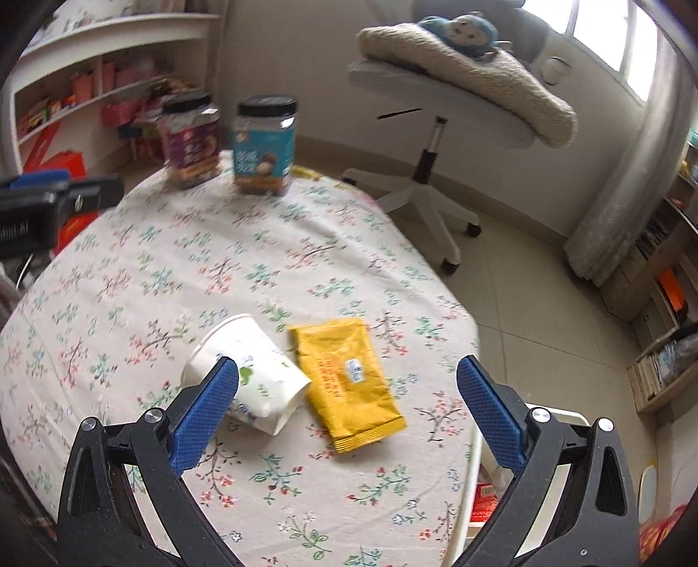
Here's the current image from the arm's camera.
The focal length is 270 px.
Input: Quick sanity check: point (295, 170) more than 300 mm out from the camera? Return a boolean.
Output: true
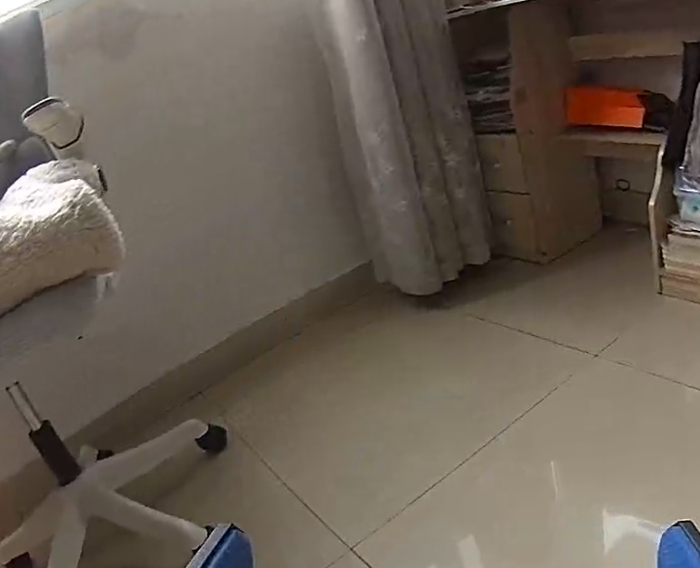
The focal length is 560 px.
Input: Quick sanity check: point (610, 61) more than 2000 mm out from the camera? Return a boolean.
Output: false
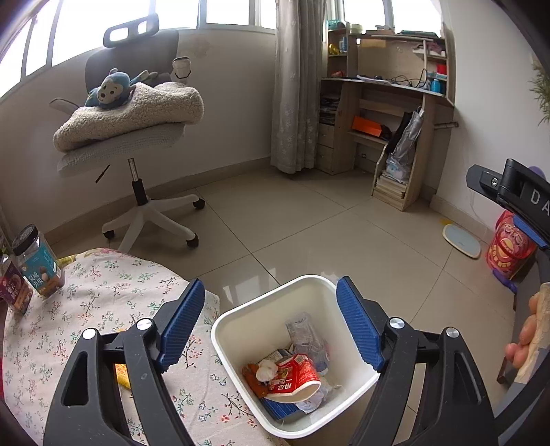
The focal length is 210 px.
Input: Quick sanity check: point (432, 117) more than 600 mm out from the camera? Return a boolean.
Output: true
